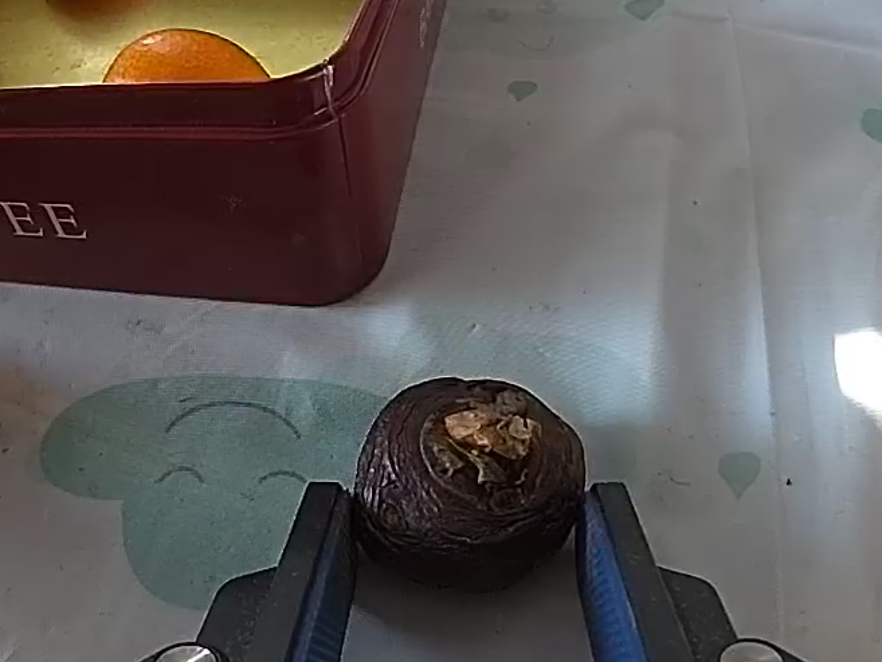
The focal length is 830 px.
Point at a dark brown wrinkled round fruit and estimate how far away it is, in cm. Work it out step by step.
Pixel: (470, 480)
Opposite edges: (357, 465), (579, 500)
Size in pixels = √((579 − 357)² + (500 − 465)²) = 225 px
Real size ≈ 3.2 cm
Depth = focal length × real size ÷ size in pixels = 830 × 3.2 ÷ 225 = 11.8 cm
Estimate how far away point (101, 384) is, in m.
0.147
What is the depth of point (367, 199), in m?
0.149
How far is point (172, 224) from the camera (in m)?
0.144
